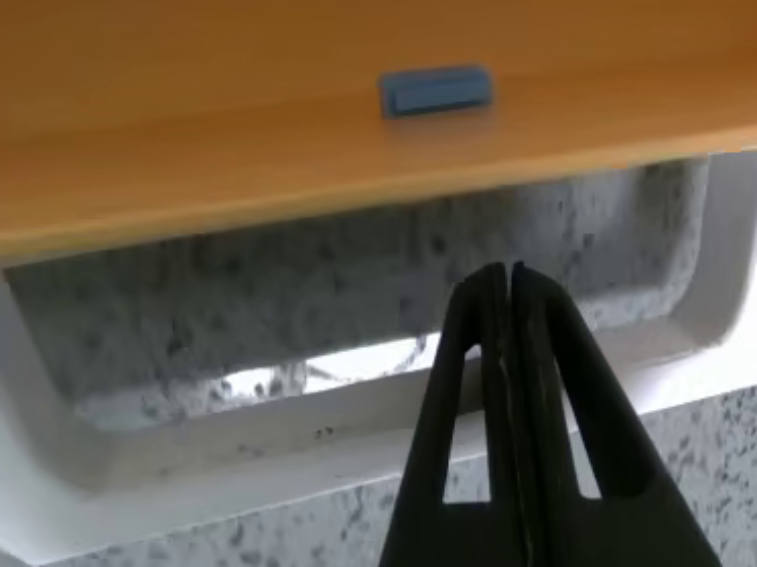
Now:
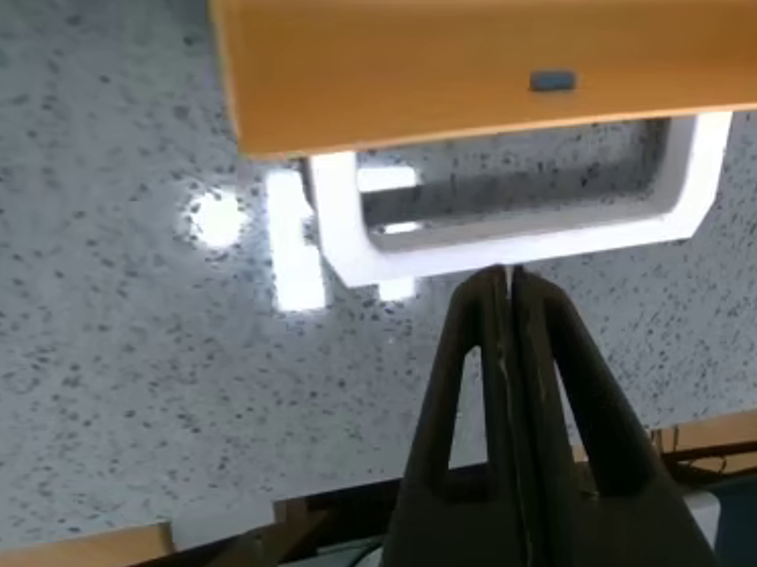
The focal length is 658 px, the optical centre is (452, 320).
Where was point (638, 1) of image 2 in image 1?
hidden
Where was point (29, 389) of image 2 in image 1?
out of view
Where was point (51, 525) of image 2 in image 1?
out of view
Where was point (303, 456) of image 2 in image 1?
out of view
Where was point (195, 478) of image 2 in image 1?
out of view
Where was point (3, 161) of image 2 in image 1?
out of view
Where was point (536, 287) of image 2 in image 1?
on the gripper
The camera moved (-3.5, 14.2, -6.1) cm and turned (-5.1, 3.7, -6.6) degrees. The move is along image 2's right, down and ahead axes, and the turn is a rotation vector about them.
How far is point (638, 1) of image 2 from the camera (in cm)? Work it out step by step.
Same point in image 1: hidden, so can't triangulate
Estimated depth: about 23.4 cm
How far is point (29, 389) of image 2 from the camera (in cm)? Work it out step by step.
Same point in image 1: out of view, so can't triangulate
Estimated depth: about 23.7 cm
